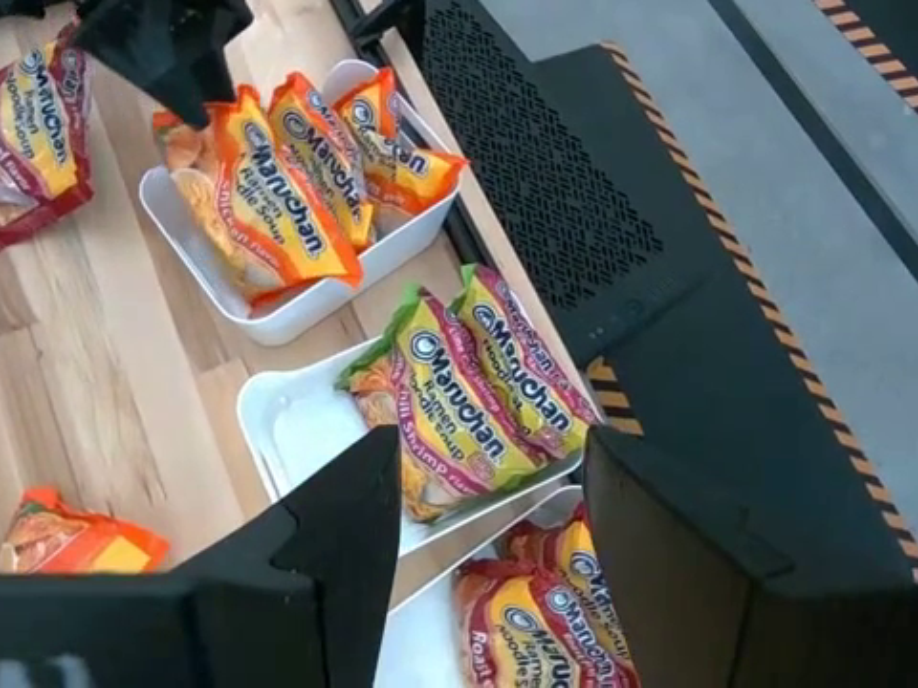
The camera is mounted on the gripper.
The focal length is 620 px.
Measured from the camera, the orange Maruchan packet at (65, 541) is 15.1 inches away.
In this image, the orange Maruchan packet at (65, 541) sits on the gripper's left.
From the hand camera's perspective, the orange Maruchan packet at (65, 541) is offset from the gripper centerline by 7.6 inches down.
